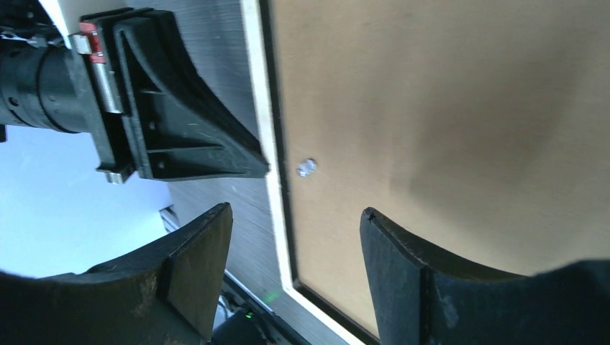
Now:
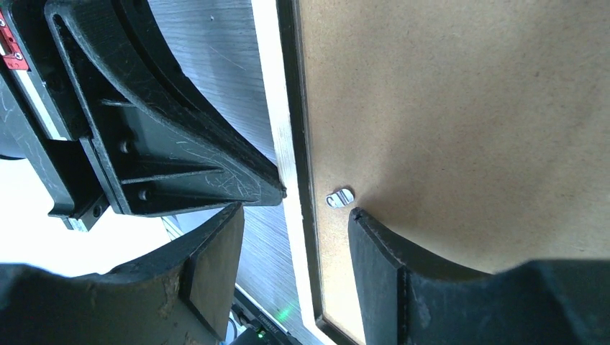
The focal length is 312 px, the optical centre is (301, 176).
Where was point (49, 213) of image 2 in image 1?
[97, 169]
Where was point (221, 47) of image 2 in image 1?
[223, 59]
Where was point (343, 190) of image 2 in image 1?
[308, 161]
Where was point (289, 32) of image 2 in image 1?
[270, 47]
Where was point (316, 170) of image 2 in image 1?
[289, 148]
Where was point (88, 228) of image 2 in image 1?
[122, 181]
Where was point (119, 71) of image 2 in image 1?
[153, 69]
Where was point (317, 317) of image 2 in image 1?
[294, 279]
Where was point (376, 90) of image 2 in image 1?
[325, 85]
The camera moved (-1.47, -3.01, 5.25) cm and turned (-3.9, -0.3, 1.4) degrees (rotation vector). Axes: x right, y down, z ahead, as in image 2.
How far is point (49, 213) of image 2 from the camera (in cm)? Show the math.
Match in image 1: (97, 169)
Lens distortion: small
With the camera's turn undone = (97, 169) rotated by (3.9, 0.3, -1.4) degrees = (98, 153)
Shift in y = 153 - 213 = -60 px
Pixels from centre = 153 - 176 = -23 px
Depth = (focal length * move down - pixels from centre * move ahead) / shift = (312 * (-3.01) - (-23) * 5.25) / (-60) = (-939.12 - (-120.75)) / (-60) = -818.37 / (-60) = 13.6 cm
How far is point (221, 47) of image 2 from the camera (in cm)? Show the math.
Match in image 1: (223, 59)
Lens distortion: small
With the camera's turn undone = (223, 59) rotated by (3.9, 0.3, -1.4) degrees = (219, 36)
Shift in y = 36 - 47 = -11 px
Pixels from centre = 36 - 176 = -140 px
Depth = (focal length * move down - pixels from centre * move ahead) / shift = (312 * (-3.01) - (-140) * 5.25) / (-11) = (-939.12 - (-735)) / (-11) = -204.12 / (-11) = 18.6 cm
